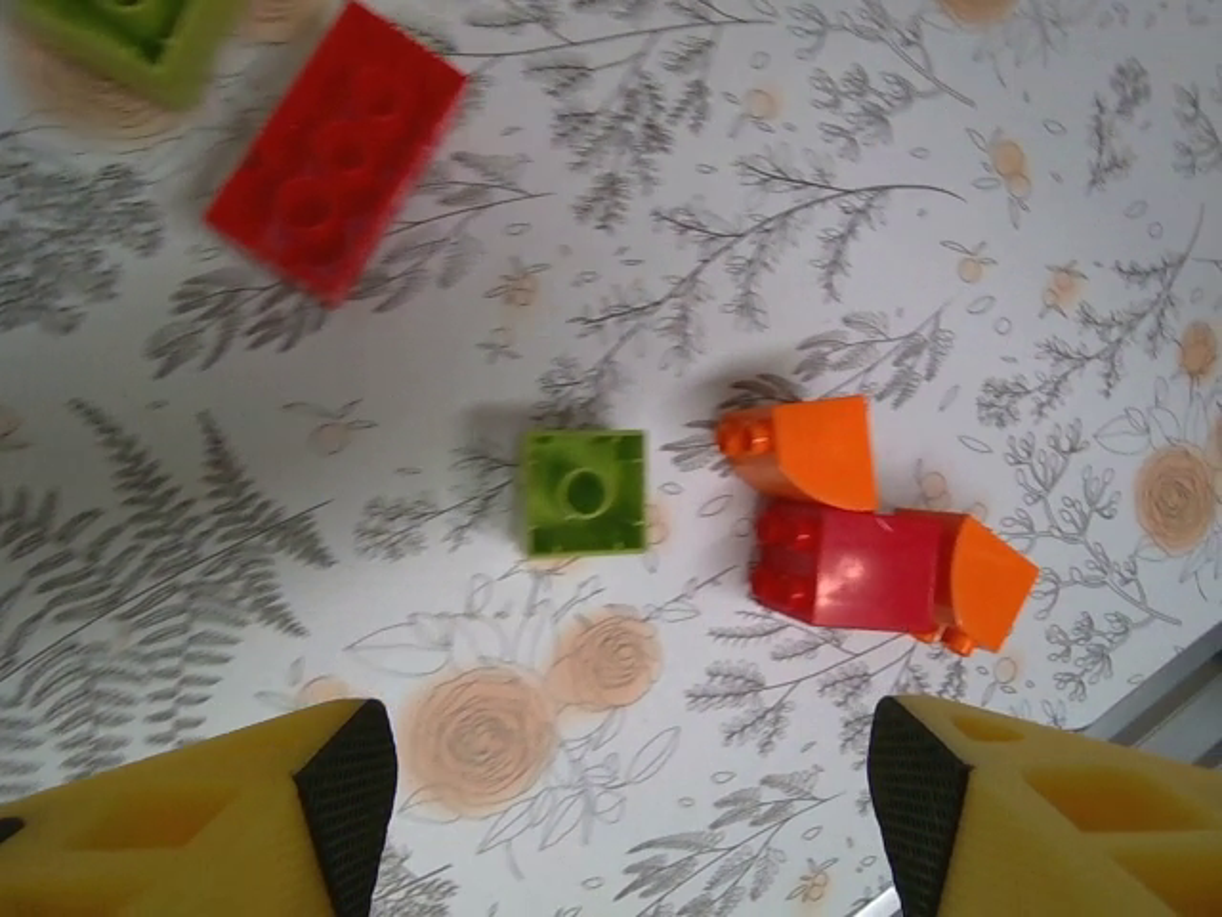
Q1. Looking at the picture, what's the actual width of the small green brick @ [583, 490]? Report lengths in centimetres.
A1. Roughly 3.2 centimetres

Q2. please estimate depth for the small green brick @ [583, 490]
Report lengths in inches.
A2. Roughly 7.5 inches

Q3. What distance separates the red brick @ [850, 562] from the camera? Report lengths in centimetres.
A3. Roughly 19.8 centimetres

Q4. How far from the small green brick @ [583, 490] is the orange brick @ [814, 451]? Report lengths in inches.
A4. Roughly 2.4 inches

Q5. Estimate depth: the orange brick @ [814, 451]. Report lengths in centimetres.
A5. Roughly 19.6 centimetres

